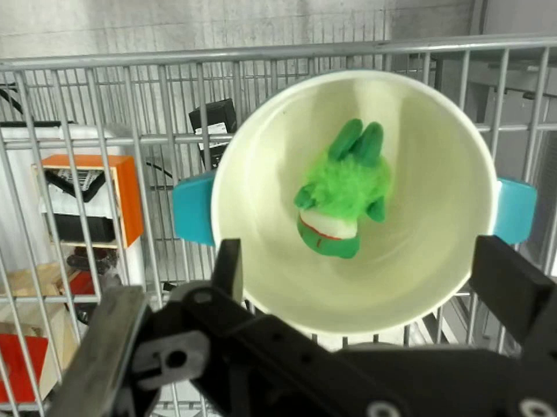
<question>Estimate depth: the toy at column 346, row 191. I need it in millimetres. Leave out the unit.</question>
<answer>214</answer>
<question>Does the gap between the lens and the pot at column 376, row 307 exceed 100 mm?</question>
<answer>yes</answer>
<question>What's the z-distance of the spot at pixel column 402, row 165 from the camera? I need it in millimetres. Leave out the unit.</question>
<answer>228</answer>
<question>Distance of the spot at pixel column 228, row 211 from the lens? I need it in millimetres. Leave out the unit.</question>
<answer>209</answer>
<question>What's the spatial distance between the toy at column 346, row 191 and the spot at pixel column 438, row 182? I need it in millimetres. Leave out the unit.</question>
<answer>48</answer>
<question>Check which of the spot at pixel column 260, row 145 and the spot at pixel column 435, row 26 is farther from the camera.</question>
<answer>spot at pixel column 435, row 26</answer>
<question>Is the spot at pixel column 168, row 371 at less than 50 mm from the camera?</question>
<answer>no</answer>
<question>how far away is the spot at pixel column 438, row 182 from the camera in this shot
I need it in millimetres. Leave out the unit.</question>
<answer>217</answer>
